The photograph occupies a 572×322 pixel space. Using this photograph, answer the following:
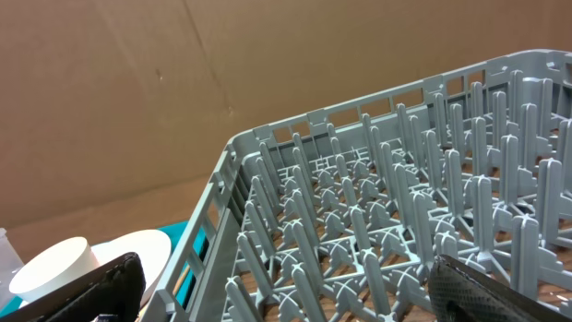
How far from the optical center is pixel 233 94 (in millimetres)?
580

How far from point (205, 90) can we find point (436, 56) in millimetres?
435

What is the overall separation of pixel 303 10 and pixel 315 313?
18.57 inches

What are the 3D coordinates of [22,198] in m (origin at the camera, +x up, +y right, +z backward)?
(-0.091, -0.636, -0.715)

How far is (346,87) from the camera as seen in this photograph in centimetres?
56.7

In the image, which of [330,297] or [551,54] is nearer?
[330,297]

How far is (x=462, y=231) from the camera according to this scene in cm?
31.1

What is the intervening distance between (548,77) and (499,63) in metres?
0.062

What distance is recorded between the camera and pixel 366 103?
0.487m

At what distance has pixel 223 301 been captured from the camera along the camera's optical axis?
30.7cm

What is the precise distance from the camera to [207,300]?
0.281m

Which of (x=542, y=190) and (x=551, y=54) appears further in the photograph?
(x=551, y=54)

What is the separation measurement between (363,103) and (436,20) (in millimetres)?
205

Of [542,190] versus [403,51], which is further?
[403,51]

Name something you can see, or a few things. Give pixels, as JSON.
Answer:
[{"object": "rack", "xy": [380, 225]}]

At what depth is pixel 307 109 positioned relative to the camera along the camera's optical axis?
589 millimetres

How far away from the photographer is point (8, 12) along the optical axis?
1.733 ft

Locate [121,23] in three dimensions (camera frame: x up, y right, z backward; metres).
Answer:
(0.246, -0.294, -0.529)
